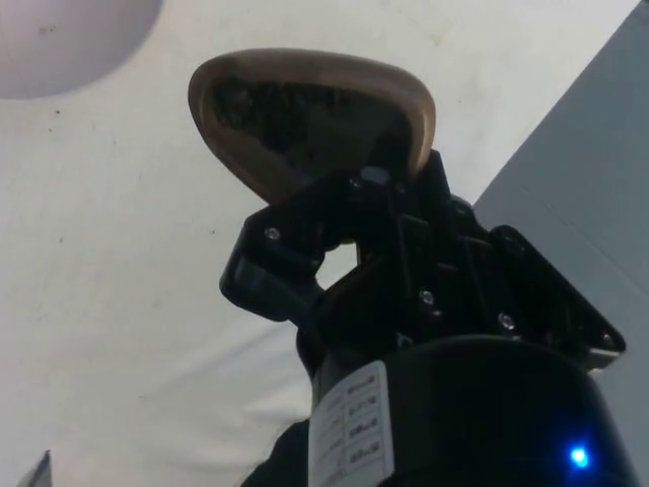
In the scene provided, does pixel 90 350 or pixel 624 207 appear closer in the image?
pixel 90 350

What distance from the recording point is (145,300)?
1.803ft

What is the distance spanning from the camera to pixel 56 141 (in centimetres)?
38.1

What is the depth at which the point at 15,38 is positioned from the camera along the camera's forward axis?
0.304 metres

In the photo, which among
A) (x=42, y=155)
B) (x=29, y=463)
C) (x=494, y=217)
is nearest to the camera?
(x=42, y=155)

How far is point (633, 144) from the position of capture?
4.087 ft

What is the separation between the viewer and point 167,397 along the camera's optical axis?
0.706 metres

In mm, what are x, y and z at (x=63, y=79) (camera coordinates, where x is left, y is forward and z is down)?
(127, 301, -84)

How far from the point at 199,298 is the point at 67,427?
0.197 meters

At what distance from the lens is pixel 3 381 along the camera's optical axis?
1.710 ft

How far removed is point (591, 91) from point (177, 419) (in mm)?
1057

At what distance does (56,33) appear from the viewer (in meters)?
0.308

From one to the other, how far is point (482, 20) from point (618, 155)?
0.868 meters

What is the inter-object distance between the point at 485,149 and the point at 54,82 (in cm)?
50.1

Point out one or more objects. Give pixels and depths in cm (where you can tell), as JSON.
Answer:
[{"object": "cup", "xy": [308, 120]}, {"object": "bowl", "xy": [70, 40], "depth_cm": 30.7}]

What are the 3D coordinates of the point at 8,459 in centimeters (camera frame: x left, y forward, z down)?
(31.4, 61.3, 20.2)

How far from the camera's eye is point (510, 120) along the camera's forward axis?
2.215 feet

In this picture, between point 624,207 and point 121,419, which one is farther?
point 624,207
